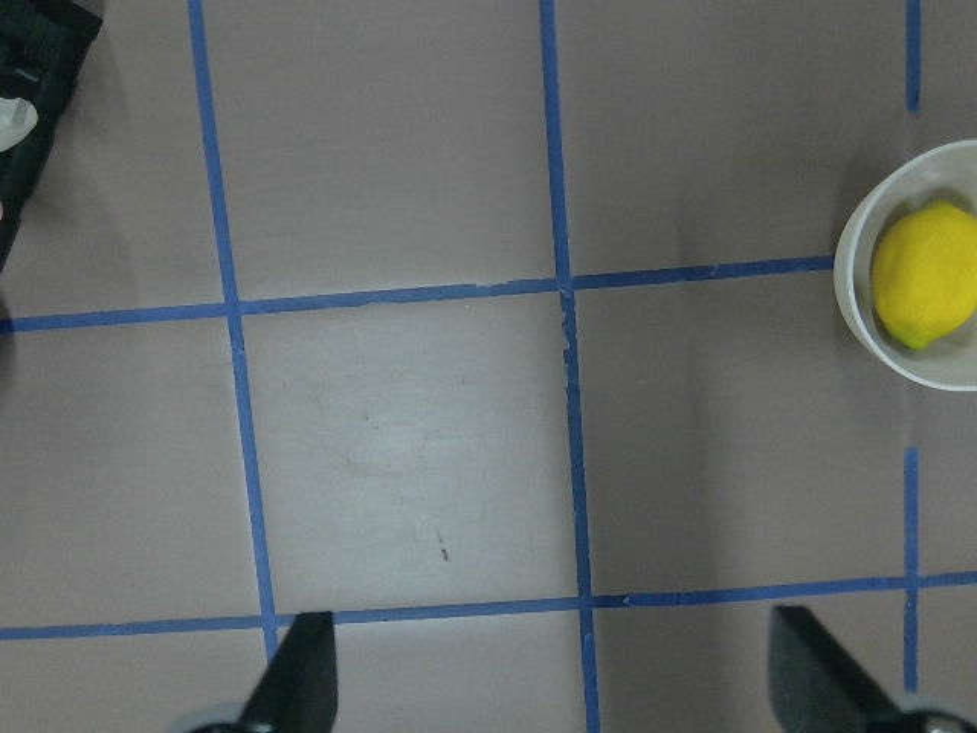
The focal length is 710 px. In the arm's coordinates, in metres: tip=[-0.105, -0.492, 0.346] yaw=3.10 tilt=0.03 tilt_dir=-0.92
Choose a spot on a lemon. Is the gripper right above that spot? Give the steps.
Lemon: at (924, 266)
Going straight down, the gripper lands at: (524, 405)
Error right in the picture ≈ 0.249 m
Error up in the picture ≈ 0.090 m
Picture right, in the arm's axes = (cos(yaw), sin(yaw)) = (cos(3.10), sin(3.10)) = (-0.999, 0.042)
Picture up, in the arm's axes = (-sin(yaw), cos(yaw)) = (-0.042, -0.999)
Move = error right × picture right + error up × picture up = 0.249 × (-0.999, 0.042) + 0.090 × (-0.042, -0.999) = (-0.253, -0.079) m
New position = tip + move = (-0.105, -0.492) + (-0.253, -0.079) = (-0.358, -0.571) m
Distance to move = √((-0.253)² + (-0.079)²) = 0.265 m
Lined up (within 0.02 m)? 0.265 ≥ 0.02, so no
